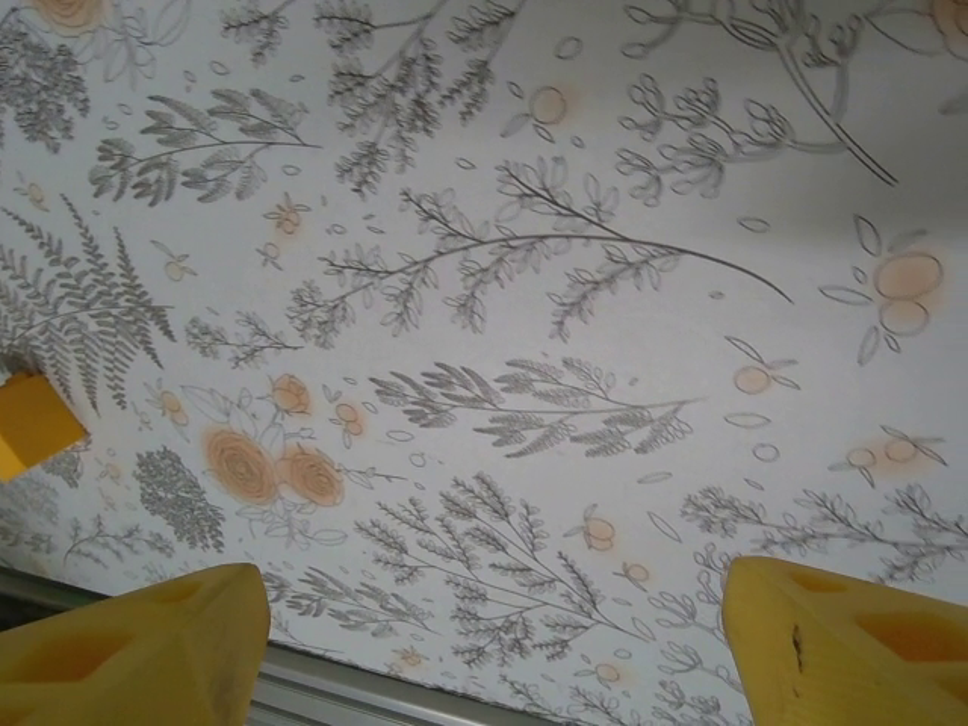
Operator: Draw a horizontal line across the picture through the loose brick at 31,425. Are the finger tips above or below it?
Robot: Below.
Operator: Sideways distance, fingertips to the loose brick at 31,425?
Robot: 22.3 cm to the left.
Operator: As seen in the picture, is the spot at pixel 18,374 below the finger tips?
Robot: No.
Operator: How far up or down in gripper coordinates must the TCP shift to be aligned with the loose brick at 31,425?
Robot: 7.7 cm down.
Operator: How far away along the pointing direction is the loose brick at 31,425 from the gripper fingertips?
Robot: 17.7 cm.
